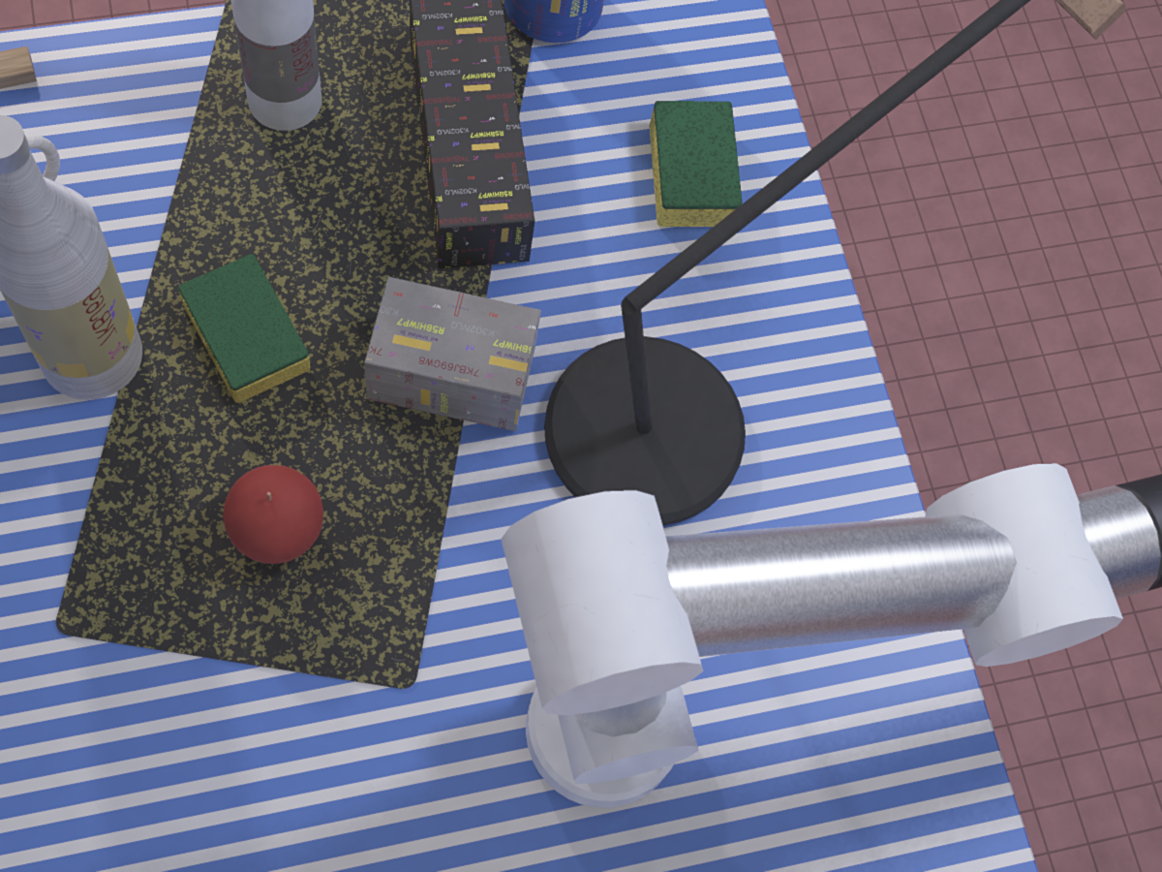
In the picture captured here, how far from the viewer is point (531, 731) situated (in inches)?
44.20

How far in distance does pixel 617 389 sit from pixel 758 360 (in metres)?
0.123

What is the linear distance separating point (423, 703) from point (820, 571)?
0.411 m

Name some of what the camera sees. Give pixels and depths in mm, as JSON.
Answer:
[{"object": "box", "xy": [451, 354], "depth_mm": 1184}, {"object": "sponge", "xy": [694, 162], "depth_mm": 1306}]

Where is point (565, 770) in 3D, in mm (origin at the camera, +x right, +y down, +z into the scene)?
(-10, 230, 1112)

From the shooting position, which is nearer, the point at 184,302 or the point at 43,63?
the point at 184,302

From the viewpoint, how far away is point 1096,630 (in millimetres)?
909

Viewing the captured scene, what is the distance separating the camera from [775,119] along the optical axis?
1371 millimetres

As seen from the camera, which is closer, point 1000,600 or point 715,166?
point 1000,600

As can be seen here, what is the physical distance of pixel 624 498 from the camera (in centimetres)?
81.2

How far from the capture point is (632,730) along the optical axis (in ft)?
3.292

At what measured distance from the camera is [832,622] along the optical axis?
84.7 centimetres

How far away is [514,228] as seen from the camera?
1.241 m

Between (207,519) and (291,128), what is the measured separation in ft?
1.114

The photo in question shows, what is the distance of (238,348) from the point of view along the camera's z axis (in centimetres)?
121.1

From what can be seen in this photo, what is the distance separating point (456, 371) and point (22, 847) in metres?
0.441

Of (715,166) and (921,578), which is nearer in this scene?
(921,578)

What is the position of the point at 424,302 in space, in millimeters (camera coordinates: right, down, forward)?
(-116, -98, 1198)
